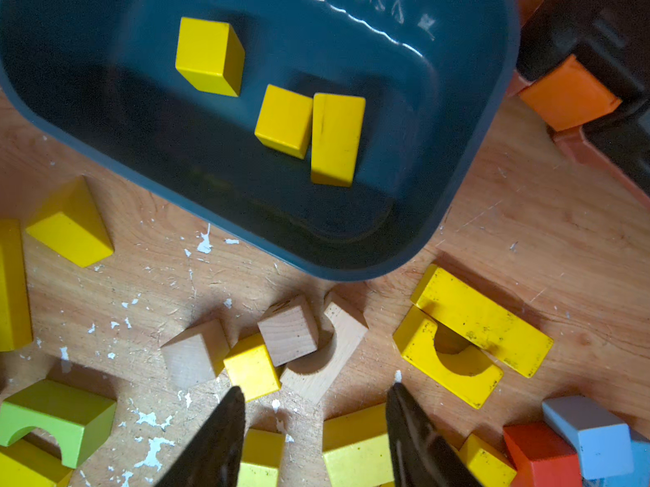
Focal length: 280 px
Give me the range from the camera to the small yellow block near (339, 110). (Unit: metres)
Approximately 0.159 metres.
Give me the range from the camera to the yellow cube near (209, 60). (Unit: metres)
Approximately 0.167 metres.
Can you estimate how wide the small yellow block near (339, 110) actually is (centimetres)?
Approximately 2.8 centimetres.
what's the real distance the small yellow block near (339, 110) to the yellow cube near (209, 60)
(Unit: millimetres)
Approximately 84 millimetres.
